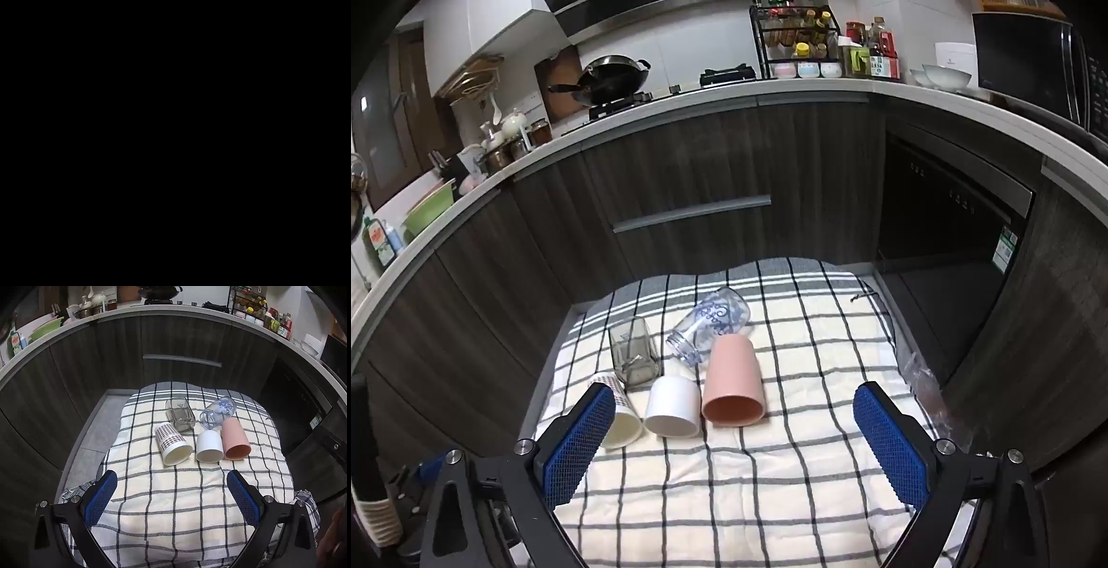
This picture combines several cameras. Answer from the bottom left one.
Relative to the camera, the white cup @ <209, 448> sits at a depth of 28.6cm.
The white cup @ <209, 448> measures 6.3cm across.
